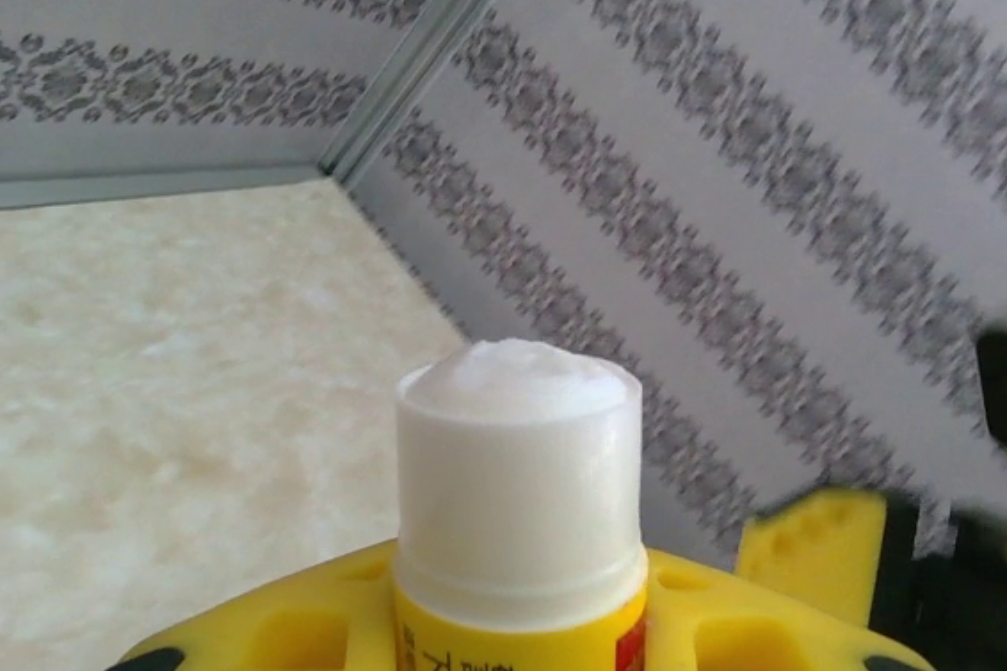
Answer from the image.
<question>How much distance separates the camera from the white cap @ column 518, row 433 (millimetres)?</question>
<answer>56 millimetres</answer>
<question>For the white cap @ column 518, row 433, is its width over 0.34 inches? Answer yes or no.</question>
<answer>yes</answer>
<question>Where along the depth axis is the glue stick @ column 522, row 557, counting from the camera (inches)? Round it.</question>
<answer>2 inches</answer>
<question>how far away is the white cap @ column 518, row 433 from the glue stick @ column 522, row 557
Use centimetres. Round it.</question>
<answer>1 centimetre</answer>
